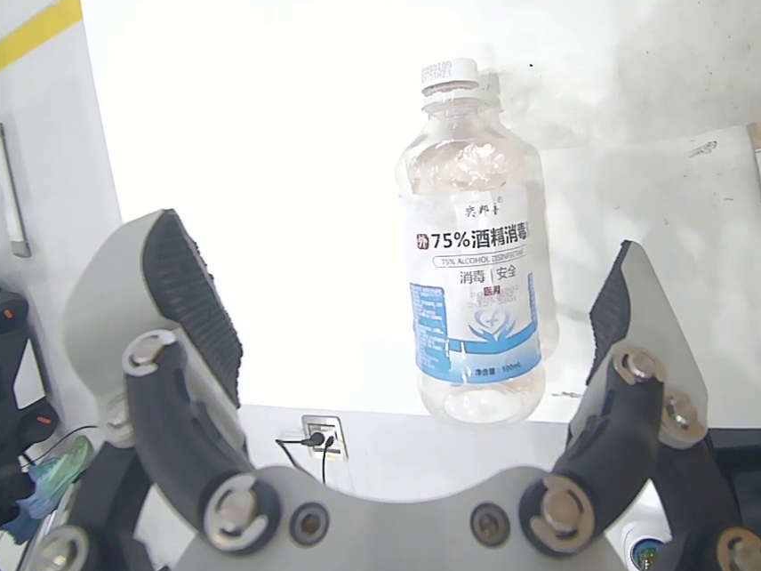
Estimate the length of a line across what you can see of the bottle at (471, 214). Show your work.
True span ≈ 17.4 cm
Edges: (456, 59), (493, 424)
Span in the image = √((493 − 456)² + (424 − 59)²) = 367 px
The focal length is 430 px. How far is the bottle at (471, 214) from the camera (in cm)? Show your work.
Depth = focal length × true span ÷ span in the image = 430 × 17.4 ÷ 367 = 20.4 cm
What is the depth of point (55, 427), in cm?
147.5
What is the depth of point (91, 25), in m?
0.346
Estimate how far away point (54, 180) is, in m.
1.309
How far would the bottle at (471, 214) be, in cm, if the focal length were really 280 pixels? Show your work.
Depth = focal length × true span ÷ span in the image = 280 × 17.4 ÷ 367 = 13.3 cm
